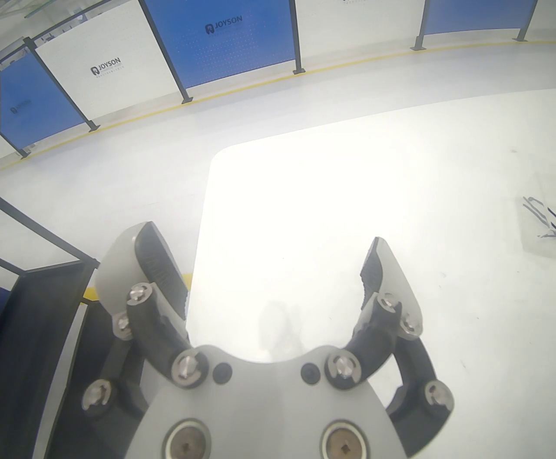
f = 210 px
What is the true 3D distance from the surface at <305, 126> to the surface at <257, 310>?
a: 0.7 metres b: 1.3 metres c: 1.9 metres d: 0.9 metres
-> c
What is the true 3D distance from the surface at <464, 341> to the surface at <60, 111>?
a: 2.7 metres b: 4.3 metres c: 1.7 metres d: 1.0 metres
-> b
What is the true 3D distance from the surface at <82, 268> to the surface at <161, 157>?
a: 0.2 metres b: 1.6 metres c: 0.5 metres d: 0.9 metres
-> b
